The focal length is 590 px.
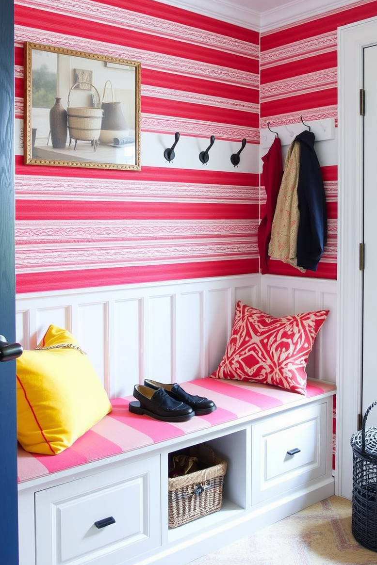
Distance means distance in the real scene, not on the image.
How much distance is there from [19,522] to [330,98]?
90.7 inches

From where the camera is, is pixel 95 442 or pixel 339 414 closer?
pixel 95 442

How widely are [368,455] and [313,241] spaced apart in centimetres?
104

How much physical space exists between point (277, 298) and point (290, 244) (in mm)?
400

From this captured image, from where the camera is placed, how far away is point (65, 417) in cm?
209

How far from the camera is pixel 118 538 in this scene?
2.17m

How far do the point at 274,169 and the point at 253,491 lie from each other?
158 cm

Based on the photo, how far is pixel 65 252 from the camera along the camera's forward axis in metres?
2.54

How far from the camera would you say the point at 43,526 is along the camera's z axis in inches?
77.0

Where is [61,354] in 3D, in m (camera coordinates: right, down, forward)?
(-0.47, 0.27, 2.24)

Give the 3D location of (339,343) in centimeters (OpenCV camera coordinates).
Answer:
(74, 30, 290)

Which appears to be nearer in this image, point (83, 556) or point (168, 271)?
point (83, 556)

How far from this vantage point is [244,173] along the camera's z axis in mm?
3247

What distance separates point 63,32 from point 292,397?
1893 mm

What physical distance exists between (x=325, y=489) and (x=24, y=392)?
163 cm

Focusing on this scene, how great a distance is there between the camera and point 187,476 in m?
2.41

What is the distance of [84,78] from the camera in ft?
8.31

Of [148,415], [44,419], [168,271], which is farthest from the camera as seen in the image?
[168,271]

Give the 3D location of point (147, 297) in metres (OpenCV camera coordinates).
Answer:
(-0.19, 0.07, 2.81)

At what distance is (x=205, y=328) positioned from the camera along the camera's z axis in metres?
3.09

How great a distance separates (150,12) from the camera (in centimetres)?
276

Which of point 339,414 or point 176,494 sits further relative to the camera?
point 339,414

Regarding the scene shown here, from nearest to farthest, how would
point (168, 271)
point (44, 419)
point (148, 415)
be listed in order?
1. point (44, 419)
2. point (148, 415)
3. point (168, 271)
